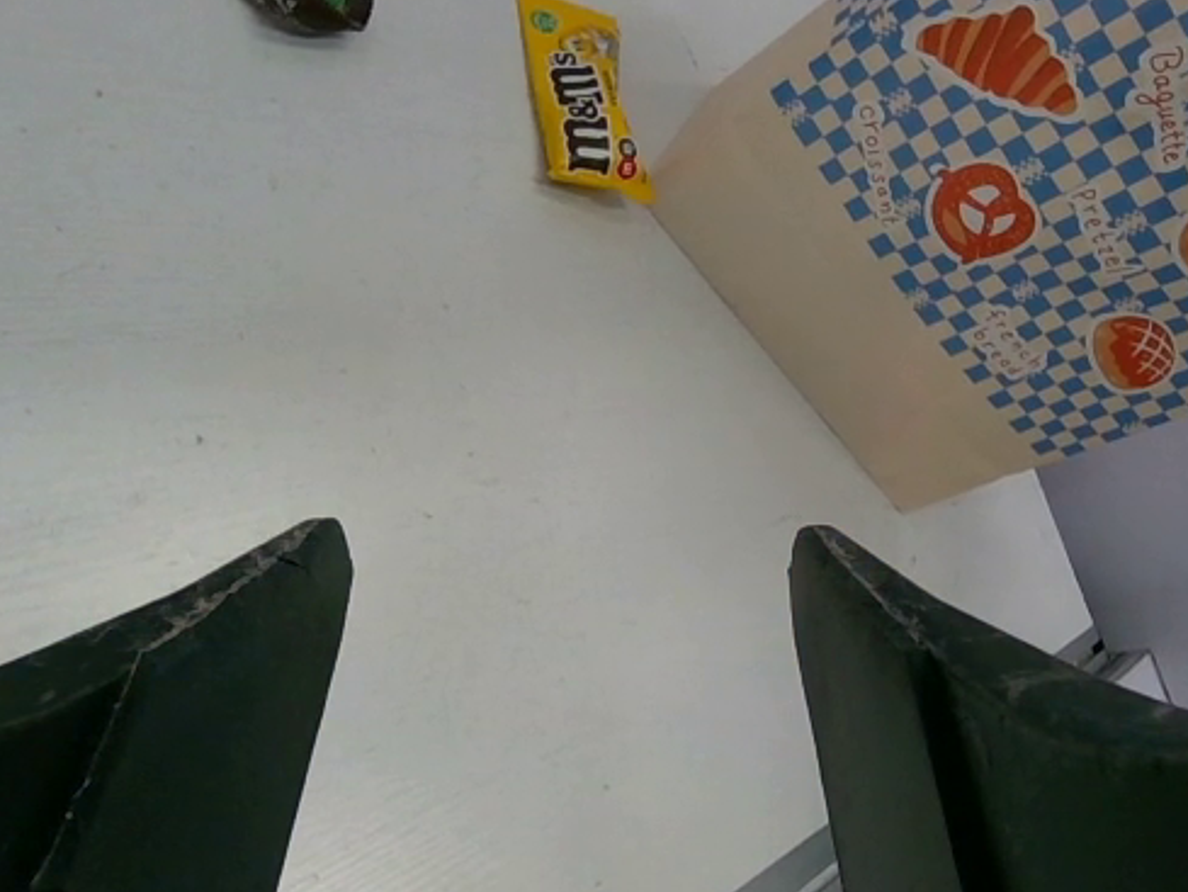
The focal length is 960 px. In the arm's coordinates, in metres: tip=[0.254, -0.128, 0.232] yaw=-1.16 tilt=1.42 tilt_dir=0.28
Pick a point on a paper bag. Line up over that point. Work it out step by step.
Paper bag: pixel (1009, 207)
Where the gripper would land: (133, 734)
Error right in the picture ≈ 0.290 m
Error up in the picture ≈ 0.254 m
Picture right, in the arm's axes = (cos(yaw), sin(yaw)) = (cos(-1.16), sin(-1.16)) = (0.399, -0.917)
Picture up, in the arm's axes = (-sin(yaw), cos(yaw)) = (0.917, 0.399)
Move = error right × picture right + error up × picture up = 0.290 × (0.399, -0.917) + 0.254 × (0.917, 0.399) = (0.349, -0.165) m
Target = tip + move = (0.254, -0.128) + (0.349, -0.165) = (0.603, -0.293) m
Distance to move = √(0.349² + (-0.165)²) = 0.386 m
Lined up before the move (within 0.02 m)? 0.386 ≥ 0.02, so no
